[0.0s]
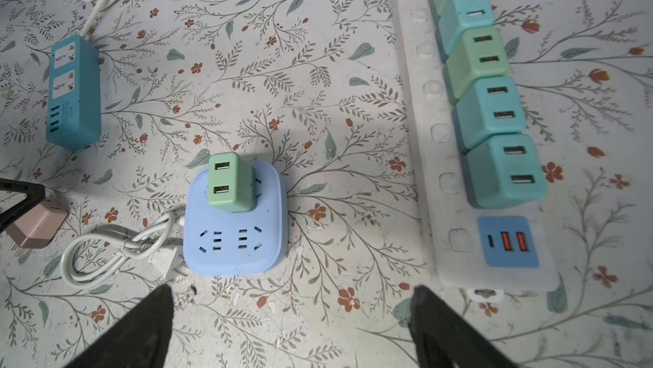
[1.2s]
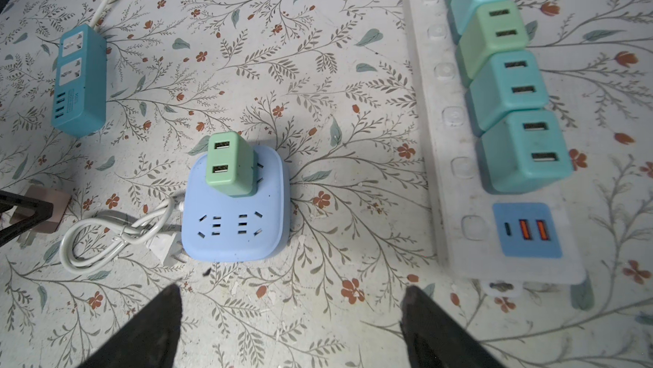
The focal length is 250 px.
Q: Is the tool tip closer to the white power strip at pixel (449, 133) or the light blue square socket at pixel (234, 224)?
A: light blue square socket
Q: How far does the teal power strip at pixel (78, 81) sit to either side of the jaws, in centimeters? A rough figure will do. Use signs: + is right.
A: -28
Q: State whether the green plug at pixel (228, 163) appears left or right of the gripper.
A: left
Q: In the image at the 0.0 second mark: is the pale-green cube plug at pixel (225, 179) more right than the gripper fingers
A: No.
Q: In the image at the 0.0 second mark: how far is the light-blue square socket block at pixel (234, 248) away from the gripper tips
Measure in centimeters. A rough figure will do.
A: 14
